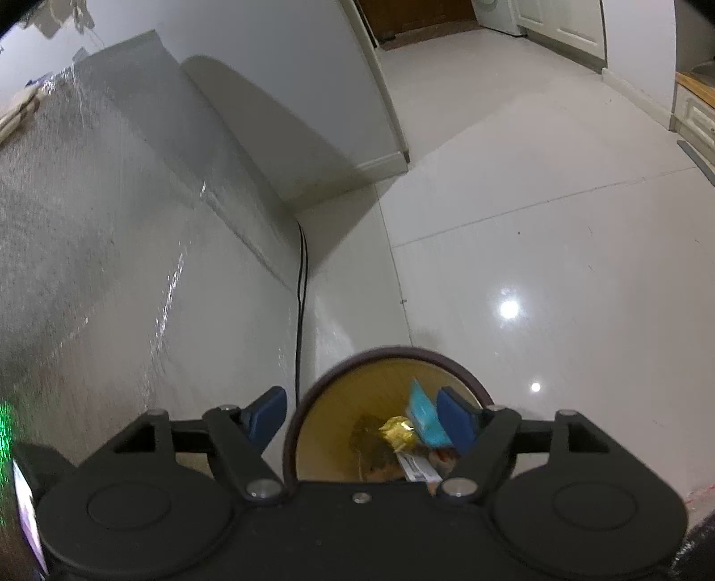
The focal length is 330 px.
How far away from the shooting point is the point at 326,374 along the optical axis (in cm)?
38.7

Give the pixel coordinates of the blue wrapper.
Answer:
(425, 416)

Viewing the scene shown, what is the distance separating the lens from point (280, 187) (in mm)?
959

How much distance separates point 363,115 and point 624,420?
94.3 cm

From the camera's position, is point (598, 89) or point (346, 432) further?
point (598, 89)

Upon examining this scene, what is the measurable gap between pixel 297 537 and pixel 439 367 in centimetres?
32.9

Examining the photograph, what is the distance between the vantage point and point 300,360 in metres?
0.733

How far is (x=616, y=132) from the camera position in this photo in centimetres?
75.7

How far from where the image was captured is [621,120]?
776 mm

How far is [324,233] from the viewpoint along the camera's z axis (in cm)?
93.0

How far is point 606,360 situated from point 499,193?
20.04 inches

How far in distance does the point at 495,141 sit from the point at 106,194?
1039 millimetres

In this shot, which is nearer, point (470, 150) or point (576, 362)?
point (576, 362)

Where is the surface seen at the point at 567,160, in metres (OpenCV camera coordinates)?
(0.593, -0.436, 0.768)

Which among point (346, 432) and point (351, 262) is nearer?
point (346, 432)

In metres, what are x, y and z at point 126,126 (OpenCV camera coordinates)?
(-0.365, -0.281, 0.350)

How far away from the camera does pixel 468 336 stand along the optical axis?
2.061 feet

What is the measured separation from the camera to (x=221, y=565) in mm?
35
